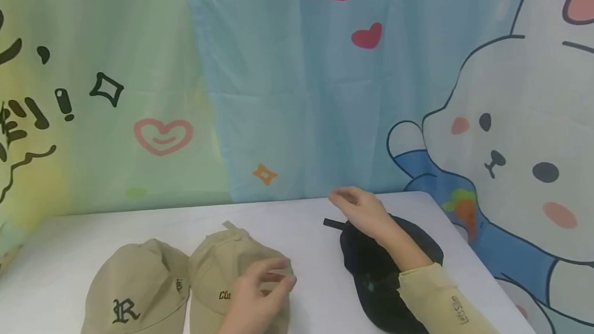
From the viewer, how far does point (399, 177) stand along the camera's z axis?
836 millimetres

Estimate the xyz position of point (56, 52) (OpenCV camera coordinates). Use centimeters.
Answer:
(-41.4, -21.9, 50.3)

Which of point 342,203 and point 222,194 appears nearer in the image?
point 342,203

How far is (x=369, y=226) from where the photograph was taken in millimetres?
501

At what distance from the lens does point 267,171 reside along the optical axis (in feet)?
2.436

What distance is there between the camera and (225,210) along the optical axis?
2.522 ft

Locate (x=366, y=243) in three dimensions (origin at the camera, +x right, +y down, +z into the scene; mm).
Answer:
(142, 176, 654)

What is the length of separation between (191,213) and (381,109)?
53.0 cm

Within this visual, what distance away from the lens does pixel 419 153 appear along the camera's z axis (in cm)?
77.2

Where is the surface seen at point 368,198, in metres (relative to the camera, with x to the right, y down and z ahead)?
(0.118, 0.059, 0.529)

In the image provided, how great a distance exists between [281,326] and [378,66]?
0.568 metres

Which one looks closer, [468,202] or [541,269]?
[541,269]

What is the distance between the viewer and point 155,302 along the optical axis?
51.8cm

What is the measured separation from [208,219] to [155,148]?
8.87 inches

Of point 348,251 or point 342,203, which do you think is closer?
point 342,203

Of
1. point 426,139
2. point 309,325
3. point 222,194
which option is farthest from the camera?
point 222,194

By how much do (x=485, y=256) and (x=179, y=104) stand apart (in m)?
0.722

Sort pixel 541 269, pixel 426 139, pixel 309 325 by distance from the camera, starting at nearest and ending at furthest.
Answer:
pixel 309 325 < pixel 541 269 < pixel 426 139

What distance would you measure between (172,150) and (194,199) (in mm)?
167

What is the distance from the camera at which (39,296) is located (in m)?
0.579

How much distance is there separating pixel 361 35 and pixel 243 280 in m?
0.510

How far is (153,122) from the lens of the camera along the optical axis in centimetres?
63.0

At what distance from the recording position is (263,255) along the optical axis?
0.568m
